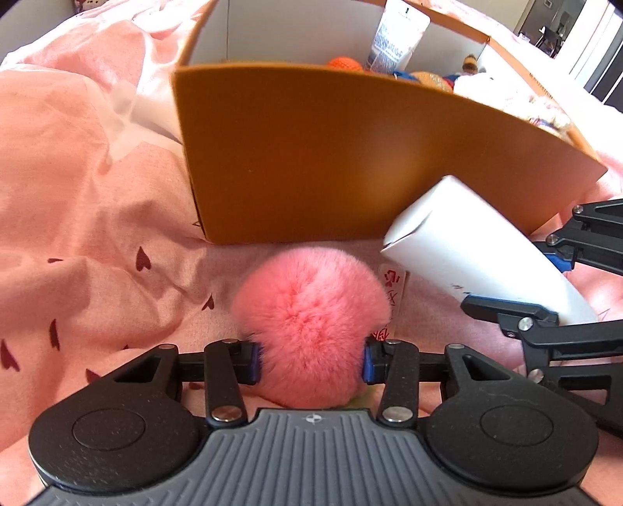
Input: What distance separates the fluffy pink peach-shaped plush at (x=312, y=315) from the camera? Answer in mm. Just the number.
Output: 113
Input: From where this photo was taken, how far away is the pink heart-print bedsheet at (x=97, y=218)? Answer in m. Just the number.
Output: 0.134
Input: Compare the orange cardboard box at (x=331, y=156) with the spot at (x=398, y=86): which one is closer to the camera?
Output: spot at (x=398, y=86)
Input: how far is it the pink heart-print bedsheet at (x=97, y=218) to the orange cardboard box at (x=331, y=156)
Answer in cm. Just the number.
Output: 13.5
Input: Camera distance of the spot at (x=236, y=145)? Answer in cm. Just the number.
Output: 10.7
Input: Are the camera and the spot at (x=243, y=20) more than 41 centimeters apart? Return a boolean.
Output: False
